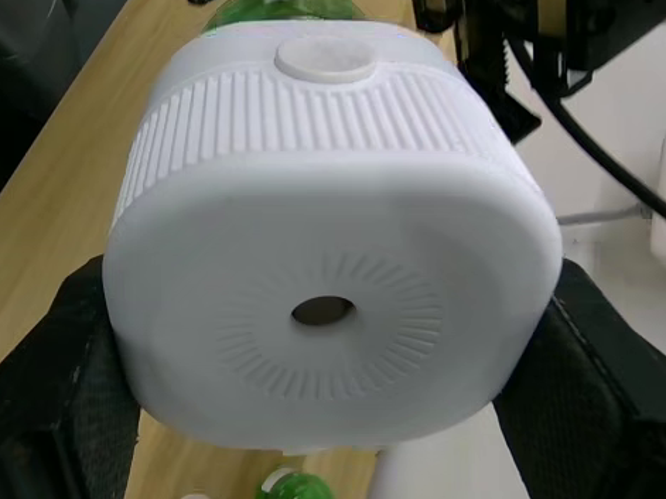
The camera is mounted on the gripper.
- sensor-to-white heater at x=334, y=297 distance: 7.4 cm
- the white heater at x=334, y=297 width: 5.3 cm
